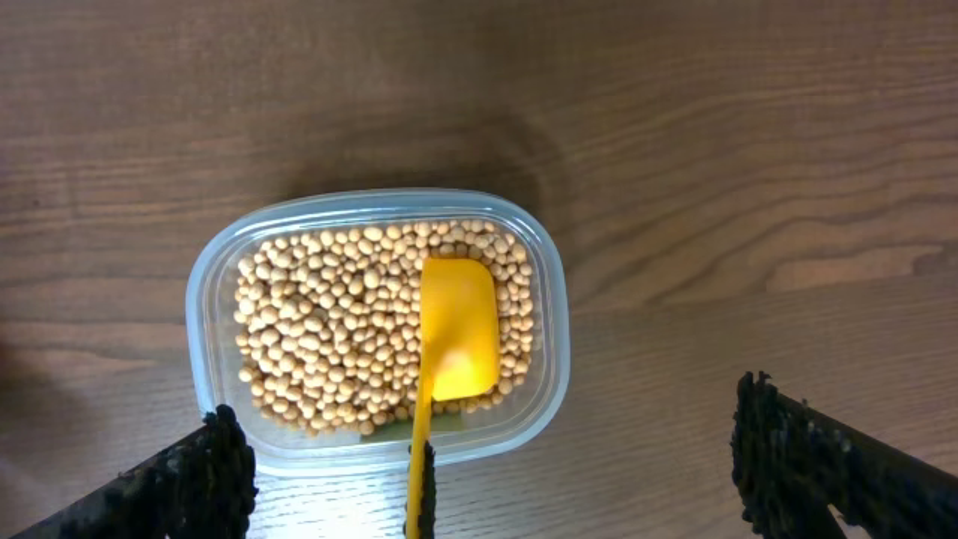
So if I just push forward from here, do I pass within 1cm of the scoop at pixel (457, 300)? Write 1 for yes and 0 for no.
0
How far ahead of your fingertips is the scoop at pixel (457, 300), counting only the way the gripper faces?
Counting only the direction the gripper points, the scoop at pixel (457, 300) is ahead of the jaw tips by 0.115m.
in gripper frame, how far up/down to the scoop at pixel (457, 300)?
The gripper's vertical error to the scoop at pixel (457, 300), expressed in its own frame, is 0.030m down.
